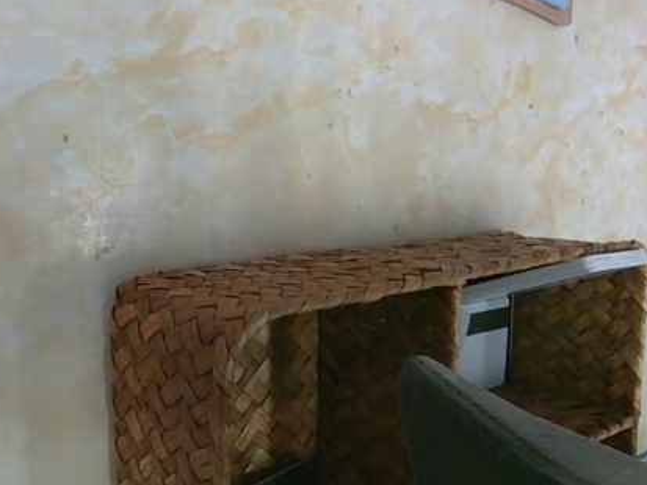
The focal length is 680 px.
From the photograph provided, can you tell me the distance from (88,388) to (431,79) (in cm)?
23.2

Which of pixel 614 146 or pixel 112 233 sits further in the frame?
pixel 614 146

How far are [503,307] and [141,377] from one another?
0.837 feet

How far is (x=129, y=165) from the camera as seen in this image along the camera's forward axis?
0.836ft

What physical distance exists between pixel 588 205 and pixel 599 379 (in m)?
0.133

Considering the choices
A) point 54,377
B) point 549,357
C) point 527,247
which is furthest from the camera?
point 549,357

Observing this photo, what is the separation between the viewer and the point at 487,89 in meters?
0.400

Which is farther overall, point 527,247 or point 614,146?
point 614,146

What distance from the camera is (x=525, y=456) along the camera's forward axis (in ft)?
0.319

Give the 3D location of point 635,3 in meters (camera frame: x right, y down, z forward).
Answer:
(0.199, -0.155, 0.496)

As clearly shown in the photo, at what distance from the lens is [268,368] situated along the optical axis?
310mm

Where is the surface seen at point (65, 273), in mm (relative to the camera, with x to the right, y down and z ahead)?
(-96, 11, 240)

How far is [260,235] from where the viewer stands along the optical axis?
0.988 feet

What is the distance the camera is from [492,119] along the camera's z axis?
40.5 cm

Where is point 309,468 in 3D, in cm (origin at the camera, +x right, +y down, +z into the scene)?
(-0.8, 11.0, 32.6)

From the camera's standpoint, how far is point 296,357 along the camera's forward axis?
32.1cm

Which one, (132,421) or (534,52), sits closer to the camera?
(132,421)

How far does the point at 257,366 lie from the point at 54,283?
10.6 centimetres

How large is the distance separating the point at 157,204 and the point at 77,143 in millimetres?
40

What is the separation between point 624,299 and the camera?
0.380m

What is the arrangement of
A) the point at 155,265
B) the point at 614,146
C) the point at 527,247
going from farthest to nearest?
the point at 614,146 → the point at 527,247 → the point at 155,265

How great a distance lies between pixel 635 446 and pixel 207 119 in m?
0.283

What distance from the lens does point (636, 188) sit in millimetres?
523
